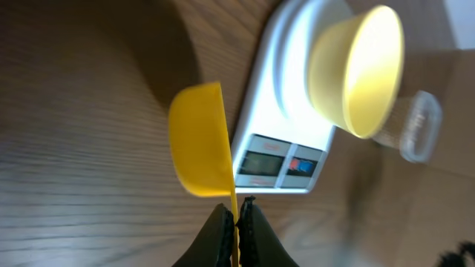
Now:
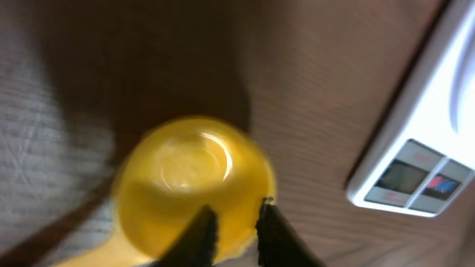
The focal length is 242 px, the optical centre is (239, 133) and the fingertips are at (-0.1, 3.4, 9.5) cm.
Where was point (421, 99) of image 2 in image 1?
[254, 103]
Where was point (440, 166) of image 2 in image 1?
[292, 151]
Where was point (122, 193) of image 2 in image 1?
out of view
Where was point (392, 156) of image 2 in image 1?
[243, 149]
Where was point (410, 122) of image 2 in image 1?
[251, 120]
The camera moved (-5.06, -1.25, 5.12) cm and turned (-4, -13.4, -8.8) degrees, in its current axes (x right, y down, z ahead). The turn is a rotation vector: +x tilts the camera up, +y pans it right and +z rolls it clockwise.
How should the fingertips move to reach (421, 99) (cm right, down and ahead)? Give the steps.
In image 1: (254, 103)
Lens distortion: small
Corrected for the turn = (254, 103) rotated by (4, 13.4, 8.8) degrees = (319, 91)
Parallax in x = 319 - 421 = -102 px
Pixels from centre = 319 - 239 = 80 px
Depth = (focal length · move right - pixels from centre · move ahead) / parallax = (242 · (-5.06) - 80 · 5.12) / (-102) = (-1224.52 - 409.6) / (-102) = -1634.12 / (-102) = 16.0 cm
Right of the camera ≈ 12.2 cm
Down from the camera ≈ -2.3 cm
From the fingertips = (right, down, depth) - fingertips = (12.2, -2.3, 16.0) - (-0.1, 3.4, 9.5) = (12.3, -5.7, 6.5) cm
Is that point where the fingertips would close? no
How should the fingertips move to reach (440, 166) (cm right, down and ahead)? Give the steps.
In image 1: (292, 151)
Lens distortion: small
Corrected for the turn = (292, 151) rotated by (4, 13.4, 8.8) degrees = (353, 148)
Parallax in x = 353 - 440 = -87 px
Pixels from centre = 353 - 239 = 114 px
Depth = (focal length · move right - pixels from centre · move ahead) / parallax = (242 · (-5.06) - 114 · 5.12) / (-87) = (-1224.52 - 583.68) / (-87) = -1808.2 / (-87) = 20.8 cm
Right of the camera ≈ 17.5 cm
Down from the camera ≈ 2.8 cm
From the fingertips = (right, down, depth) - fingertips = (17.5, 2.8, 20.8) - (-0.1, 3.4, 9.5) = (17.6, -0.6, 11.3) cm
Is that point where the fingertips would close? no
